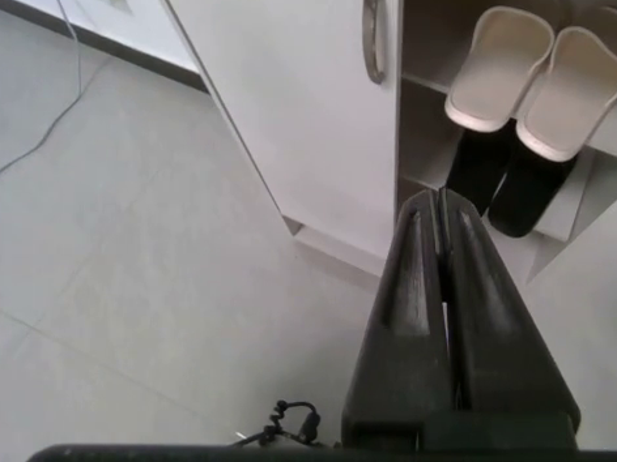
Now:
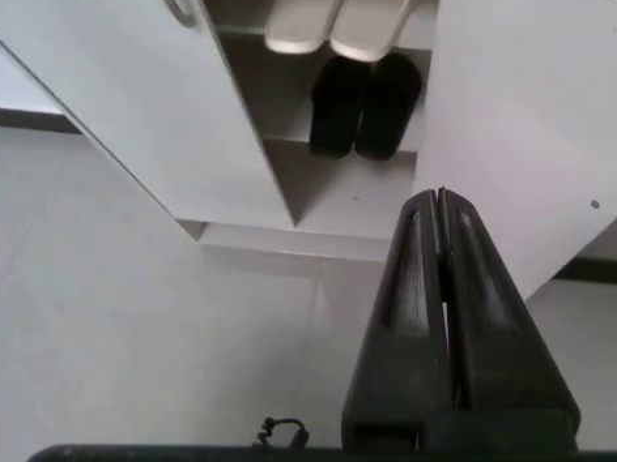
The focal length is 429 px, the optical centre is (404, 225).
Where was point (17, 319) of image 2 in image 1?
[123, 261]
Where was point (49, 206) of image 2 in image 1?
[175, 162]
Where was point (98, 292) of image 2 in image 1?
[194, 259]
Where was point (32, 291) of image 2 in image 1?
[140, 239]
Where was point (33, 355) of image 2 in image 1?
[126, 300]
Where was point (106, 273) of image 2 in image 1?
[206, 242]
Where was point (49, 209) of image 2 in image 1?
[174, 164]
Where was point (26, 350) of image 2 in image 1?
[122, 293]
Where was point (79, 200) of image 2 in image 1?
[201, 163]
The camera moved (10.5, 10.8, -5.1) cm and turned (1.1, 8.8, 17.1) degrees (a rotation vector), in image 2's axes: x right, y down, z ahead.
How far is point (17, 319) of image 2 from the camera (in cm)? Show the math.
Match in image 1: (123, 261)
Lens distortion: small
With the camera's turn undone = (123, 261) rotated by (-1.1, -8.8, -17.1) degrees = (46, 376)
Shift in y = 376 - 319 = 57 px
Pixels from centre = 376 - 225 = 151 px
Depth = (focal length * move down - pixels from centre * move ahead) / shift = (429 * 10.8 - 151 * (-5.1)) / 57 = (4633.2 - (-770.1)) / 57 = 5403.3 / 57 = 94.8 cm
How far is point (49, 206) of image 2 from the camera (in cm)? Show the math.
Match in image 1: (175, 162)
Lens distortion: small
With the camera's turn undone = (175, 162) rotated by (-1.1, -8.8, -17.1) degrees = (75, 252)
Shift in y = 252 - 206 = 46 px
Pixels from centre = 252 - 225 = 27 px
Depth = (focal length * move down - pixels from centre * move ahead) / shift = (429 * 10.8 - 27 * (-5.1)) / 46 = (4633.2 - (-137.7)) / 46 = 4770.9 / 46 = 103.7 cm
